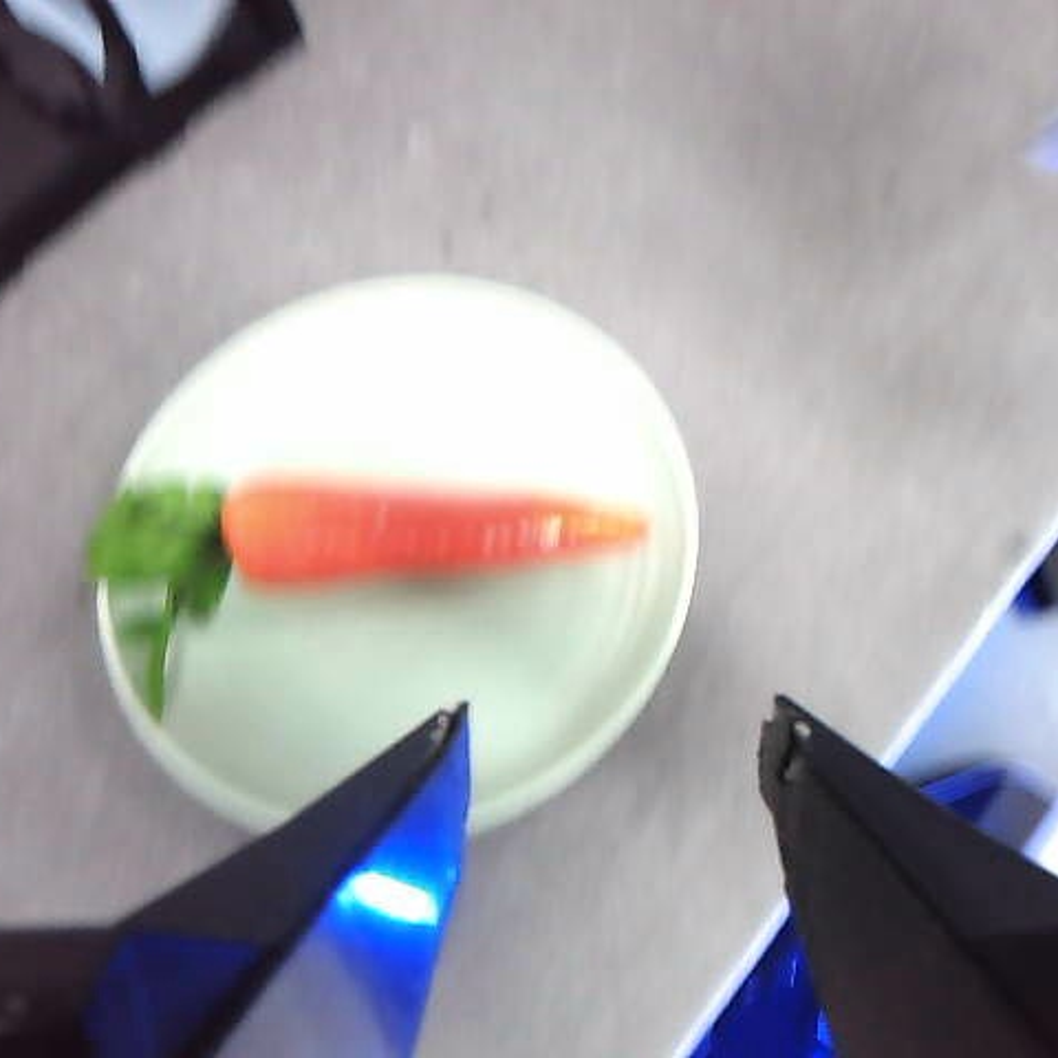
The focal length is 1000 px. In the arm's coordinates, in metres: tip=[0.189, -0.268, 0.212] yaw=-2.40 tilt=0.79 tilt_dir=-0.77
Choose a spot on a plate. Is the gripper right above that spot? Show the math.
Plate: at (426, 353)
Spot straight below the gripper: (655, 881)
Error right in the image: about -0.085 m
Error up in the image: about 0.194 m
Image right, in the arm's axes = (cos(yaw), sin(yaw)) = (cos(-2.40), sin(-2.40)) = (-0.737, -0.675)
Image up, in the arm's axes = (-sin(yaw), cos(yaw)) = (0.675, -0.737)
Move = error right * image right + error up * image up = -0.085 * (-0.737, -0.675) + 0.194 * (0.675, -0.737) = (0.194, -0.086) m
Goal = tip + move = (0.189, -0.268) + (0.194, -0.086) = (0.383, -0.354) m
Length of the move = sqrt(0.194^2 + (-0.086)^2) = 0.212 m
Lined up (within 0.02 m)? 0.212 >= 0.02, so no
